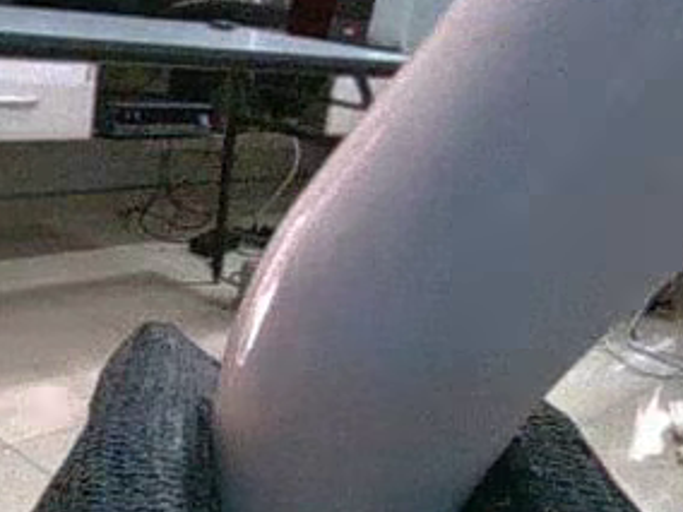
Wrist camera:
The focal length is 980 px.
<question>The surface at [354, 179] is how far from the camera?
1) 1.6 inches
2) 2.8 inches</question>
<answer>2</answer>
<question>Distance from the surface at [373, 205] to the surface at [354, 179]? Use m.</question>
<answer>0.003 meters</answer>
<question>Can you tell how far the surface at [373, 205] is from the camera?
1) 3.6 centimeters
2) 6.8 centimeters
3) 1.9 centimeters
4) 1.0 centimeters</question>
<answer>2</answer>
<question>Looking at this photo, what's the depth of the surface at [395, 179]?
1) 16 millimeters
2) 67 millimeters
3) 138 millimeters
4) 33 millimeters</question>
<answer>2</answer>
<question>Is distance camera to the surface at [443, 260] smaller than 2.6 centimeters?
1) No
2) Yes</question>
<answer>1</answer>
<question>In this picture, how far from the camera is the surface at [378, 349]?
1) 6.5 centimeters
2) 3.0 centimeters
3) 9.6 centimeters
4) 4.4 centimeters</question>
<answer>1</answer>
